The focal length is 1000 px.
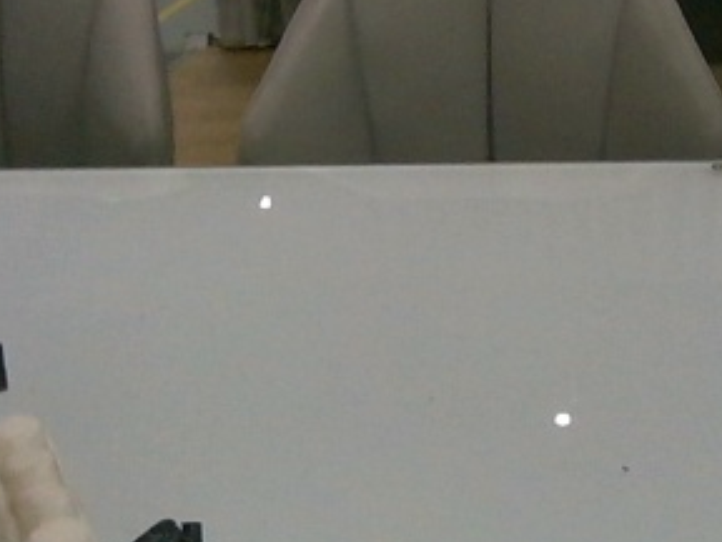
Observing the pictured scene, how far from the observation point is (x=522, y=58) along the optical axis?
0.970 metres

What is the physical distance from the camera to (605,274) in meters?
0.702

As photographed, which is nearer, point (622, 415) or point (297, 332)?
point (622, 415)

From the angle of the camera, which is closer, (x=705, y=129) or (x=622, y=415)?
(x=622, y=415)

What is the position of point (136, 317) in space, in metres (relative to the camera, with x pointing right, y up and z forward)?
(-0.149, -0.032, 0.696)

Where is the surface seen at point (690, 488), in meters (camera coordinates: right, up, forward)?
(0.168, -0.110, 0.489)

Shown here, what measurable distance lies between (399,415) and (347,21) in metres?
0.535

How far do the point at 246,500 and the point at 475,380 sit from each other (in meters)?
0.160

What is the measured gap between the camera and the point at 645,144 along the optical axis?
936 millimetres

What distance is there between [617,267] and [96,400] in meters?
0.366

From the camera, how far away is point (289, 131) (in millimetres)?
943

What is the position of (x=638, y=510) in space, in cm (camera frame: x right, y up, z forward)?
(13.7, -11.9, 47.9)

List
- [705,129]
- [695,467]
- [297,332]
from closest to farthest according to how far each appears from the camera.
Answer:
[695,467]
[297,332]
[705,129]

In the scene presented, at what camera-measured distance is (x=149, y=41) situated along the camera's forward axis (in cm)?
104.3

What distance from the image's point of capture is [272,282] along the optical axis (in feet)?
2.392

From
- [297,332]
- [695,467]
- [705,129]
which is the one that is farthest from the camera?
[705,129]

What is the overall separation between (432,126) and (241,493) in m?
0.553

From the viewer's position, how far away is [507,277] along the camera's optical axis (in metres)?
0.709

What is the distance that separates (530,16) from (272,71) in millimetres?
254

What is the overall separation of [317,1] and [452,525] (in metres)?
0.645

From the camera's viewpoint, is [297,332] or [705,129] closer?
[297,332]

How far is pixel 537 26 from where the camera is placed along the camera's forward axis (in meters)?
0.966

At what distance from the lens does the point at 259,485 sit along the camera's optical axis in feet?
1.712
